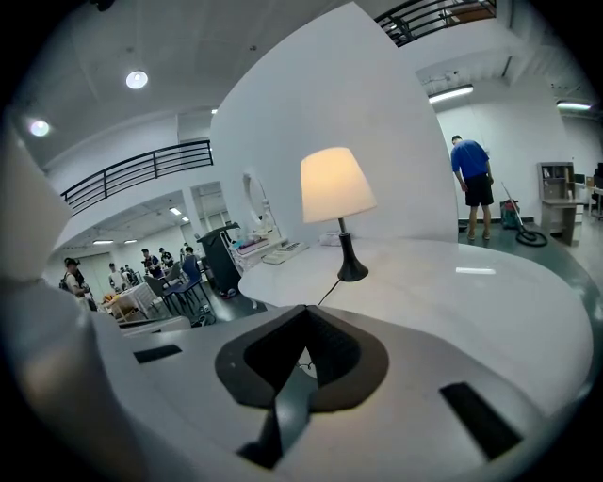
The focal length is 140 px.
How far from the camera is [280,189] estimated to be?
120.5cm

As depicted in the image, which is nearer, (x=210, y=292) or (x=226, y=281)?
(x=226, y=281)

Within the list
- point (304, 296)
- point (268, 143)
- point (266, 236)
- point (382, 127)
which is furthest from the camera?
point (266, 236)

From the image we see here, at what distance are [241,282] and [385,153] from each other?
0.875 meters

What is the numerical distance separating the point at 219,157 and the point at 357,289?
3.476m

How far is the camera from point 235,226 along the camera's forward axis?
7.308 ft

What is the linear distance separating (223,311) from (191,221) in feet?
8.547

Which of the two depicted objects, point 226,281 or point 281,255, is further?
point 226,281

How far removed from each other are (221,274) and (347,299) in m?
2.283

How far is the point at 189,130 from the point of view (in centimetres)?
339.3

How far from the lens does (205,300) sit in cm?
206.6

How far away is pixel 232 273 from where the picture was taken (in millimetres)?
2117

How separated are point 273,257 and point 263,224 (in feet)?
3.171

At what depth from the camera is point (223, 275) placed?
6.824 ft

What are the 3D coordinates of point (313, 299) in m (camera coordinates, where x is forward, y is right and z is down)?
(0.375, 0.026, 0.171)

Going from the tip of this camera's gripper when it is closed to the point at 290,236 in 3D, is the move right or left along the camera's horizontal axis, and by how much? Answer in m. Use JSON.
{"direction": "left", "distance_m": 0.117}

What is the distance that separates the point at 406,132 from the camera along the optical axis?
412 millimetres

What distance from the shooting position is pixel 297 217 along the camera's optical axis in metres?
1.159

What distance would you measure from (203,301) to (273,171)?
237.9 cm

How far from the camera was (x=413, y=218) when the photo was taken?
0.524 metres

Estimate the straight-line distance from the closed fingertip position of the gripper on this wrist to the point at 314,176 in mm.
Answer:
312

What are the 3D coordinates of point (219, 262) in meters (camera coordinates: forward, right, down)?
(2.048, -1.337, 0.382)

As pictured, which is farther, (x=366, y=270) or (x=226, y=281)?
(x=226, y=281)

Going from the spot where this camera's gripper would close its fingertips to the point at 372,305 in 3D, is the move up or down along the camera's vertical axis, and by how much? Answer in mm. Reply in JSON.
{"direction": "down", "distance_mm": 101}

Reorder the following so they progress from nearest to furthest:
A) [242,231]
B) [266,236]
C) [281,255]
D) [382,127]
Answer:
[382,127]
[281,255]
[266,236]
[242,231]

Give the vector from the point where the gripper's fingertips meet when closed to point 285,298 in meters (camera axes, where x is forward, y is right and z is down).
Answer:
(0.311, -0.050, 0.135)

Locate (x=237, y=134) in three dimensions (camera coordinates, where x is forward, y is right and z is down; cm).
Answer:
(150.5, -84.7, -134.1)
